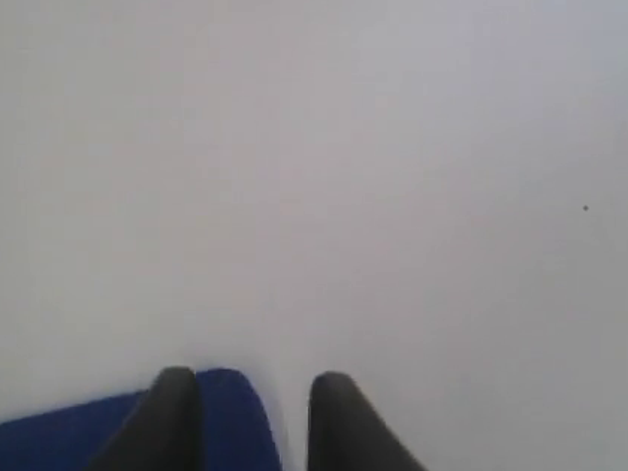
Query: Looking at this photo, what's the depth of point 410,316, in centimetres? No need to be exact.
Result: about 20 cm
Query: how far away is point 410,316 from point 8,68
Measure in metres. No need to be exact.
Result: about 0.13 m
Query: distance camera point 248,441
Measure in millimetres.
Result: about 181 mm
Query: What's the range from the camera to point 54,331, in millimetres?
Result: about 184 mm
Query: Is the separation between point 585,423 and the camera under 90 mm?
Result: nope
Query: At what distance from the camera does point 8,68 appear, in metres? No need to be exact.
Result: about 0.21 m
